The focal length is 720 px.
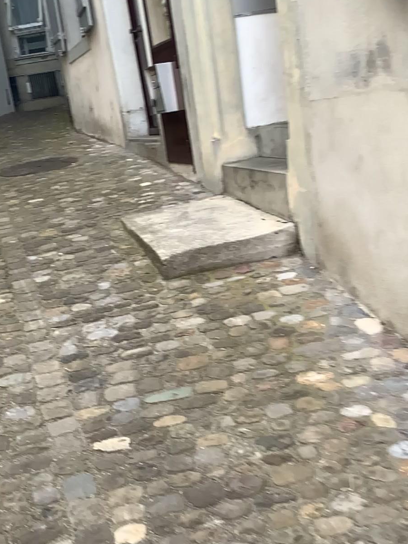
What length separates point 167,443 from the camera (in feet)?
6.97

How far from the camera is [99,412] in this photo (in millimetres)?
2306

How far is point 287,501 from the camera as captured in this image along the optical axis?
184 centimetres

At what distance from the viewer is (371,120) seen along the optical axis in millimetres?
2524

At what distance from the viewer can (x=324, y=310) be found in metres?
2.82

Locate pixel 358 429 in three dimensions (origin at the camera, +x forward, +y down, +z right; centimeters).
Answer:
(210, 46, 45)

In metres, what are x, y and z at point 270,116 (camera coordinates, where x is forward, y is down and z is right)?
(4.45, -0.94, 0.40)

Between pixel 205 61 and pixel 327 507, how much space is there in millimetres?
3128

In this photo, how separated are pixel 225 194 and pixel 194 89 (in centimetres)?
70

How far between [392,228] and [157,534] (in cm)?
134

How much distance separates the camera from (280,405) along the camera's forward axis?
7.41ft

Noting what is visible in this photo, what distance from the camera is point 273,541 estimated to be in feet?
5.58

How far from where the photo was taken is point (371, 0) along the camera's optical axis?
238 centimetres

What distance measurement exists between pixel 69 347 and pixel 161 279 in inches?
26.3

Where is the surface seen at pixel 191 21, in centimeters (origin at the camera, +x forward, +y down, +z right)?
(437, -149, -7)

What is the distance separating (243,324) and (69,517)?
3.77 ft

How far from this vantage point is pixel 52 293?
3.26 meters
